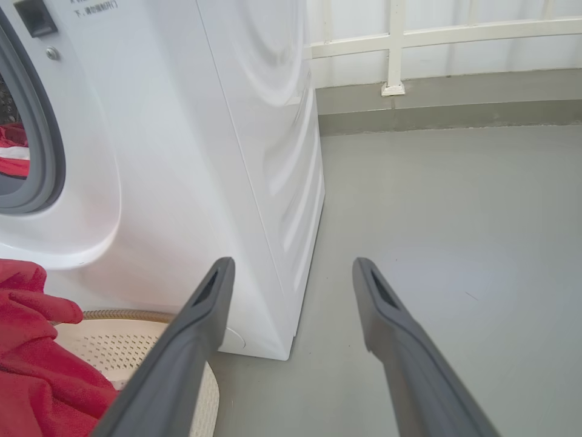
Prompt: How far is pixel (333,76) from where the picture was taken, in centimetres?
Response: Pixel (333,76) sits about 115.3 cm away.

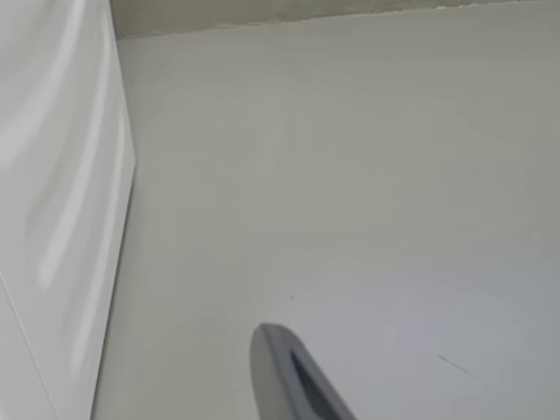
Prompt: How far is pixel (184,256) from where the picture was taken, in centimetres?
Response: Pixel (184,256) sits about 65.2 cm away.

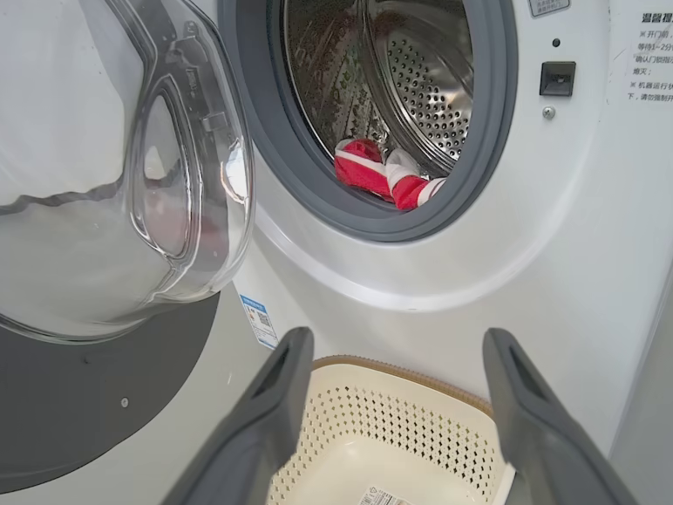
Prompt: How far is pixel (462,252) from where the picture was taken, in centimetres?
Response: Pixel (462,252) sits about 40.6 cm away.

